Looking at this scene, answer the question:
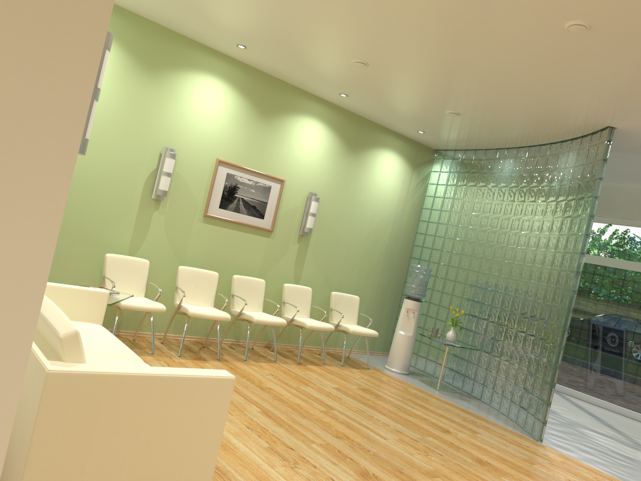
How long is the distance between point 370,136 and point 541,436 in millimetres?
4425

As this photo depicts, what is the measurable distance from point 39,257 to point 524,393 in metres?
5.82

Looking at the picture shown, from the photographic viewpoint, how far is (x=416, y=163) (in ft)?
28.2

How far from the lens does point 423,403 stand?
6217 millimetres

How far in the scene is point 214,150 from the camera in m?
6.48

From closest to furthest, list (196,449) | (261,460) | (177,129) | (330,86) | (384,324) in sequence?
(196,449)
(261,460)
(177,129)
(330,86)
(384,324)

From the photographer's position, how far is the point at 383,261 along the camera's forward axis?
8.43 metres

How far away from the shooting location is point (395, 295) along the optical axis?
8.71 metres

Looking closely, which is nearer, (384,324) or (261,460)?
(261,460)

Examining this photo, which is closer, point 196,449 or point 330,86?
point 196,449

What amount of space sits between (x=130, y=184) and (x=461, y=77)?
141 inches

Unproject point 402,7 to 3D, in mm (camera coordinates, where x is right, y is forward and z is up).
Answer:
(618, 4199, 1759)

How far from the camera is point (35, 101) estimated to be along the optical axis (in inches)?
64.5

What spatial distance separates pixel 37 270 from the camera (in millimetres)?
1705

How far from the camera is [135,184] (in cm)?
596

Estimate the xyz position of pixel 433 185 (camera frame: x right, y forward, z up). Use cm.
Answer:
(177, 869, 87)

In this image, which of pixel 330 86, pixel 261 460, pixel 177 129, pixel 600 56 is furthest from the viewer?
pixel 330 86

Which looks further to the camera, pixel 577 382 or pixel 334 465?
pixel 577 382

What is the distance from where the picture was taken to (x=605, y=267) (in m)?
9.07

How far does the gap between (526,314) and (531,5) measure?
3.91 metres

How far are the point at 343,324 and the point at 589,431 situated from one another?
3.32 m

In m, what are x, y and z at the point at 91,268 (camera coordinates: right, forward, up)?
(-2.39, 5.80, -0.30)

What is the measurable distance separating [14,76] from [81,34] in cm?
24
